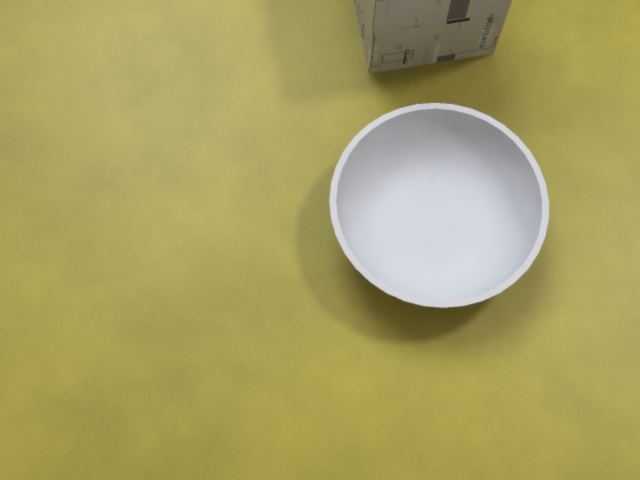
what depth is the bowl at pixel [439, 205] at
Reply in plain English.
From the viewpoint of this photo, the bowl at pixel [439, 205] is 0.431 m away.

Compute the norm of the vector from the bowl at pixel [439, 205] to the spot at [230, 324]. Reply in plain English.
In the real scene, the bowl at pixel [439, 205] and the spot at [230, 324] are separated by 0.114 m, point to point.

Depth estimate for the spot at [195, 367], please. Reply in plain English.
The distance between the lens and the spot at [195, 367] is 0.410 m.

Tell me if the spot at [230, 324] is nearer to the camera than 0.8 m. Answer yes or no.
yes

